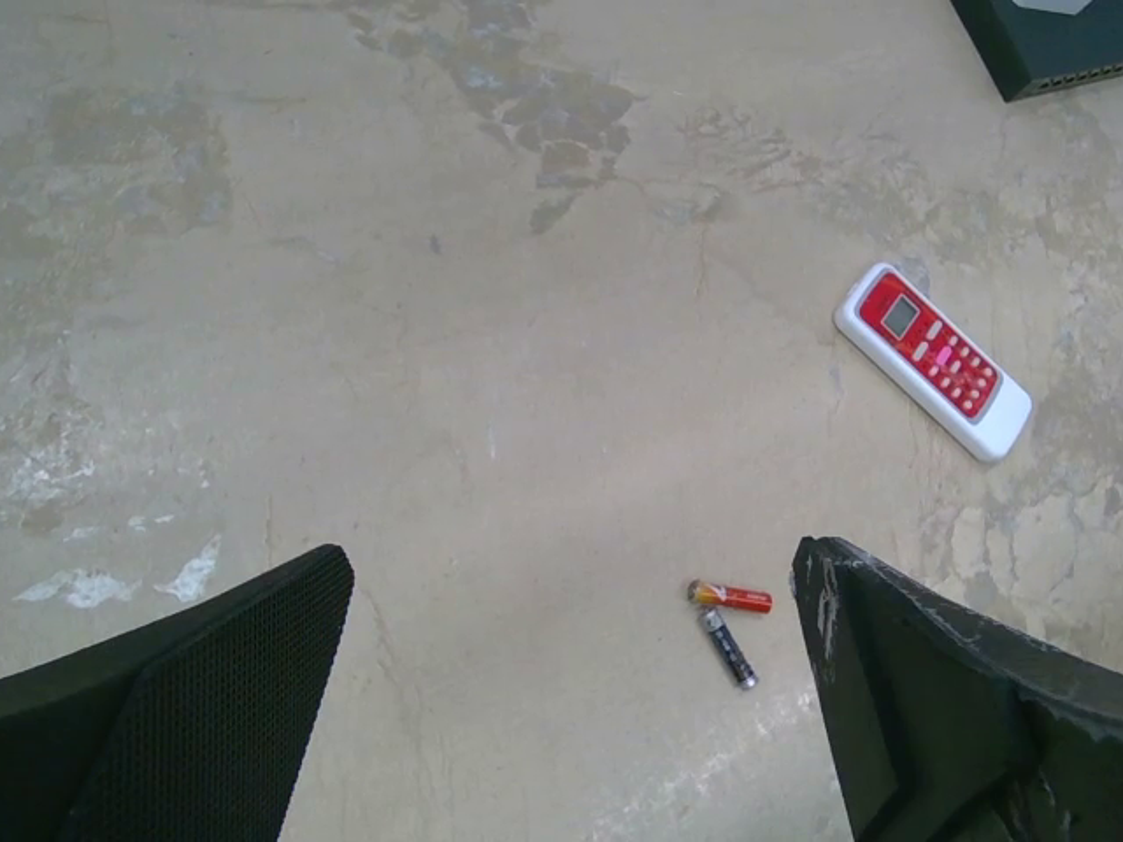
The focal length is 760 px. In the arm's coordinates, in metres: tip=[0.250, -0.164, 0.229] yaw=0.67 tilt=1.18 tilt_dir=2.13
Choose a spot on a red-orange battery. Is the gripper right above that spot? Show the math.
Red-orange battery: pixel (706, 595)
Where the gripper would land: (470, 621)
Offset right in the image ~ 0.113 m
Offset up in the image ~ 0.016 m
Image right, in the arm's axes = (cos(yaw), sin(yaw)) = (cos(0.67), sin(0.67)) = (0.784, 0.621)
Image up, in the arm's axes = (-sin(yaw), cos(yaw)) = (-0.621, 0.784)
Move = offset right * image right + offset up * image up = 0.113 * (0.784, 0.621) + 0.016 * (-0.621, 0.784) = (0.079, 0.083) m
New position = tip + move = (0.250, -0.164) + (0.079, 0.083) = (0.329, -0.081) m
Length of the move = sqrt(0.079**2 + 0.083**2) = 0.115 m
Lined up (within 0.02 m)? 0.115 >= 0.02, so no
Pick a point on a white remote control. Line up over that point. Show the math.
White remote control: pixel (923, 351)
Where the gripper would land: (470, 621)
Offset right in the image ~ 0.251 m
Offset up in the image ~ 0.160 m
Image right, in the arm's axes = (cos(yaw), sin(yaw)) = (cos(0.67), sin(0.67)) = (0.784, 0.621)
Image up, in the arm's axes = (-sin(yaw), cos(yaw)) = (-0.621, 0.784)
Move = offset right * image right + offset up * image up = 0.251 * (0.784, 0.621) + 0.160 * (-0.621, 0.784) = (0.097, 0.281) m
New position = tip + move = (0.250, -0.164) + (0.097, 0.281) = (0.347, 0.117) m
Length of the move = sqrt(0.097**2 + 0.281**2) = 0.297 m
Lined up already (within 0.02 m)? 0.297 >= 0.02, so no
